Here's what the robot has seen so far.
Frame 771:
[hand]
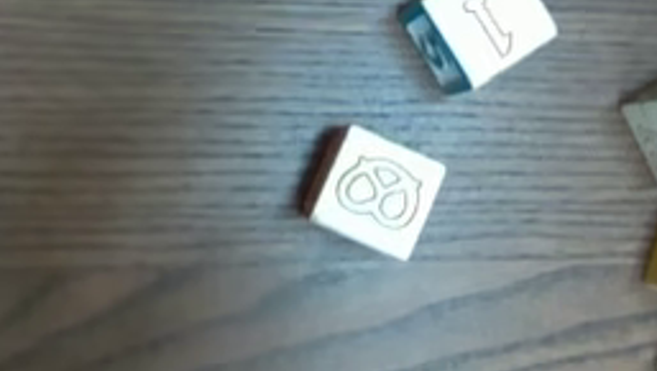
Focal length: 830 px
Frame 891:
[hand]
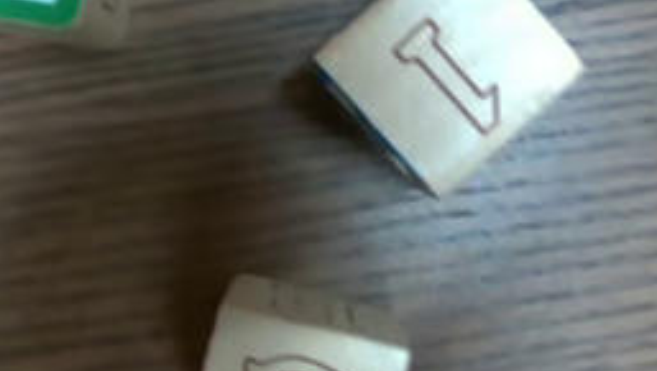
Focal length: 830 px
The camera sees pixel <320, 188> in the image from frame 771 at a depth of 234 millimeters.
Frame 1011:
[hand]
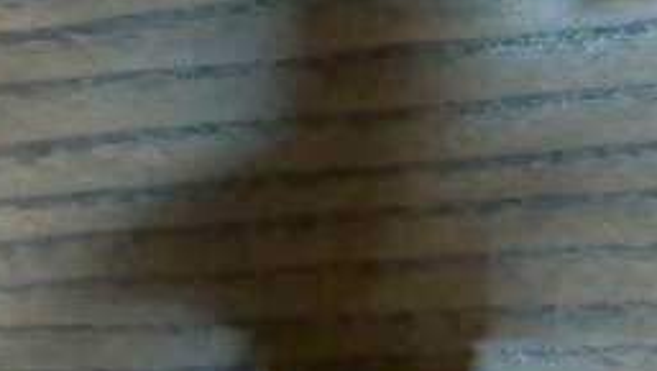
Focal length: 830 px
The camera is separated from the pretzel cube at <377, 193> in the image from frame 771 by 230 millimeters.
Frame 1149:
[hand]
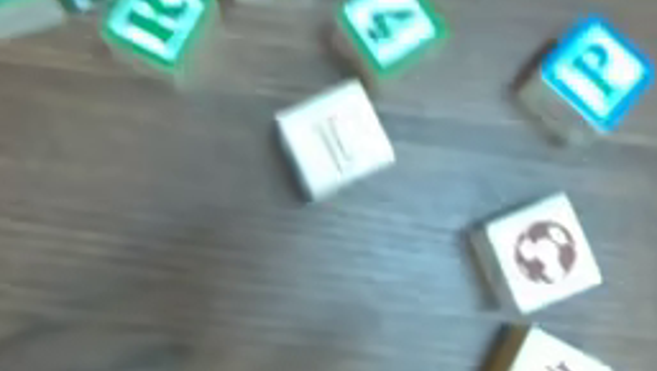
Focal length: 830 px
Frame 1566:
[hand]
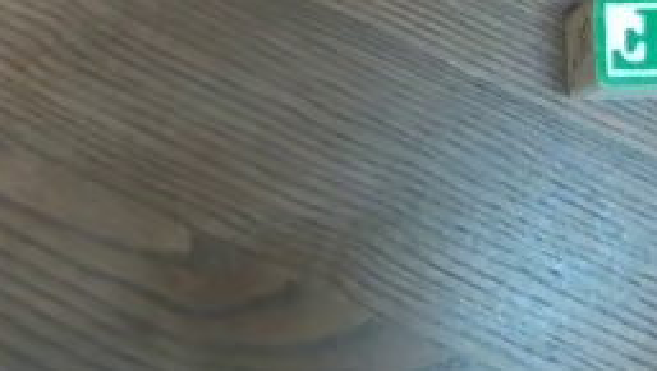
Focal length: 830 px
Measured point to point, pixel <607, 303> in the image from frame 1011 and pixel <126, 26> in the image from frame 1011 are 73 millimeters apart.
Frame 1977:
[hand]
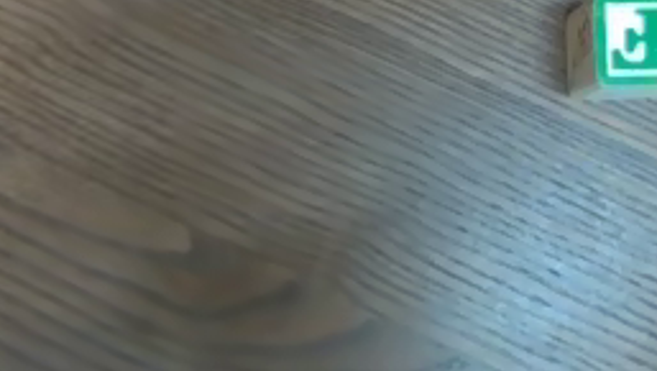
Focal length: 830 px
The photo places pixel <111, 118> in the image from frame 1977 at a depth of 285 millimeters.
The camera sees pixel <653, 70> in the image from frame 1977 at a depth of 255 millimeters.
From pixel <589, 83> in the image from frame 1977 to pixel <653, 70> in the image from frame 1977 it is 20 millimeters.
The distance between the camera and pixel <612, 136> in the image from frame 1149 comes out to 308 millimeters.
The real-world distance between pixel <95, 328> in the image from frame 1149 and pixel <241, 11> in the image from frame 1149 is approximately 125 millimeters.
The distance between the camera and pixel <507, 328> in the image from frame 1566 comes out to 282 millimeters.
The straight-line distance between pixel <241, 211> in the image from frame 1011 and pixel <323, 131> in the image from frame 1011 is 15 millimeters.
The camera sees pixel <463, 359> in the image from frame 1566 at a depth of 282 millimeters.
